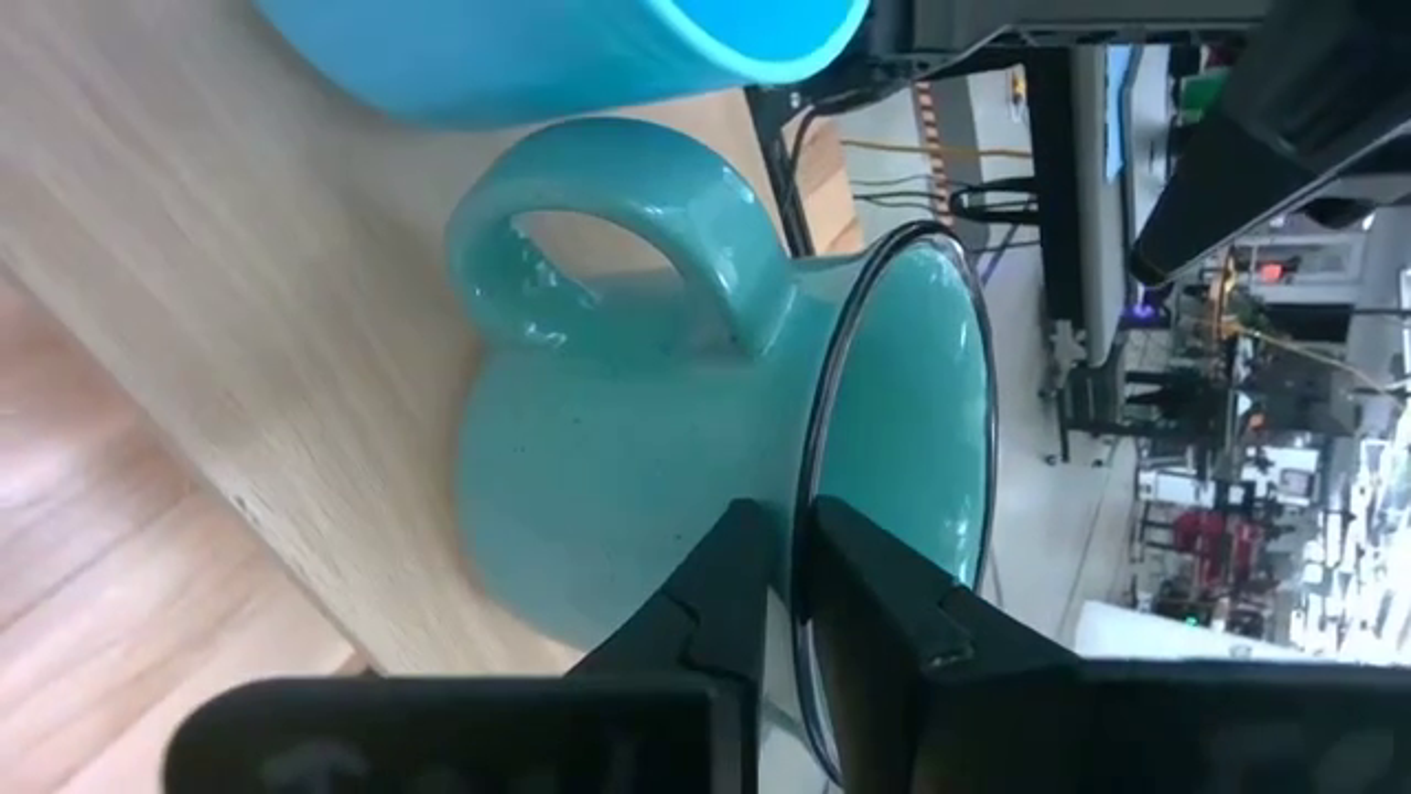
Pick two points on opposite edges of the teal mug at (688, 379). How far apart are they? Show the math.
Actual size ≈ 12.7 cm
Edges: (475, 387), (991, 368)
Size in the image = √((991 - 475)² + (387 - 368)²) = 516 px
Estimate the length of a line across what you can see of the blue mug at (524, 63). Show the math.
Actual size ≈ 9.0 cm
Edges: (311, 63), (827, 63)
Size in the image = 827 - 311 = 516 px
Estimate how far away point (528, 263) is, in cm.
14.5
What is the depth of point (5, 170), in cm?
10.8
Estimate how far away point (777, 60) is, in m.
0.107
